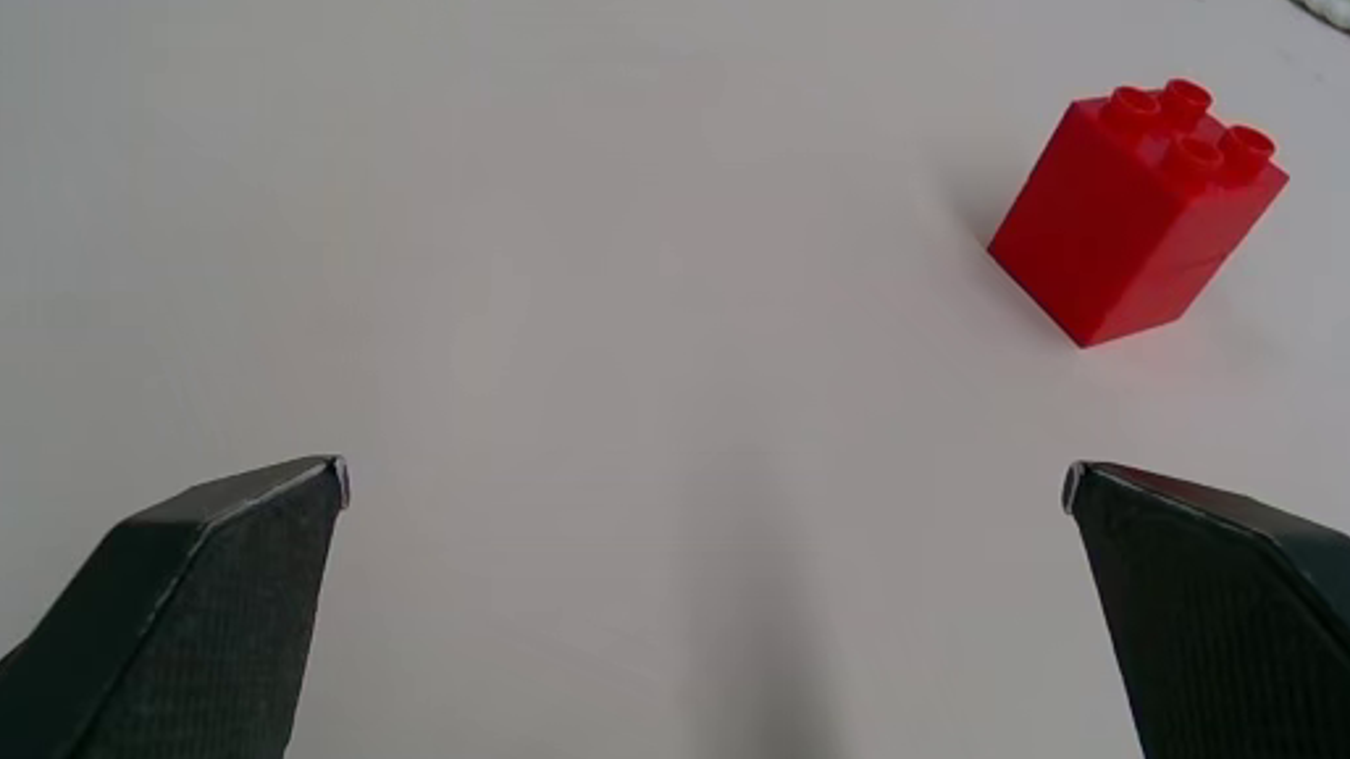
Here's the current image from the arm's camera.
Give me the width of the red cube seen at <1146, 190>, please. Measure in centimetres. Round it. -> 5 centimetres
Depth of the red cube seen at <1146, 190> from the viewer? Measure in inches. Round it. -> 7 inches
